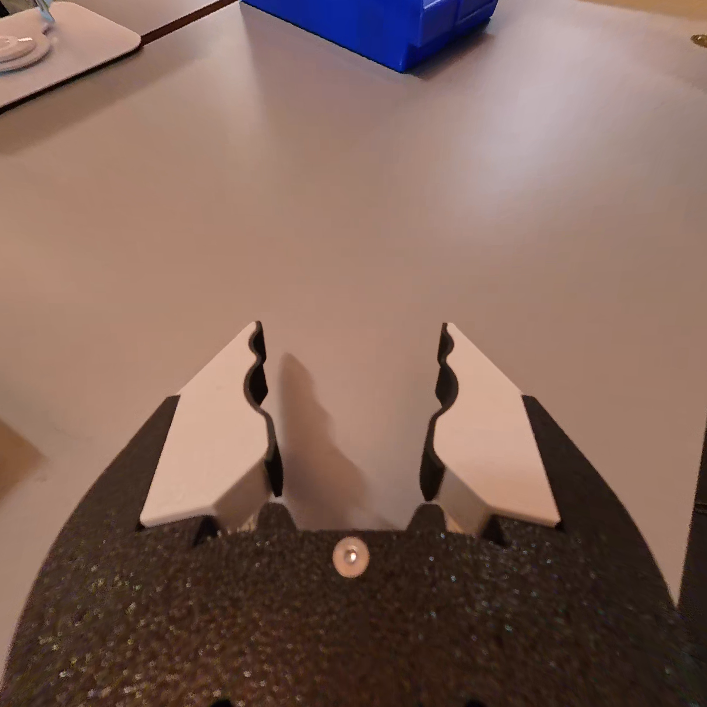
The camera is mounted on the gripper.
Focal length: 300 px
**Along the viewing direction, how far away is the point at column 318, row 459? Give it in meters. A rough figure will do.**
Depth: 0.15m.

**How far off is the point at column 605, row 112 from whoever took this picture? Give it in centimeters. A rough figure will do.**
It's about 29cm away.

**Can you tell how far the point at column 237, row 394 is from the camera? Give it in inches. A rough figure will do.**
4in.

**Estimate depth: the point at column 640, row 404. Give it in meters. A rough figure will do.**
It's 0.17m away.

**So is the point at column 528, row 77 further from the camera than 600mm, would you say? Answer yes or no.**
No

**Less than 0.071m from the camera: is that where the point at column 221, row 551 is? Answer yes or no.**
Yes

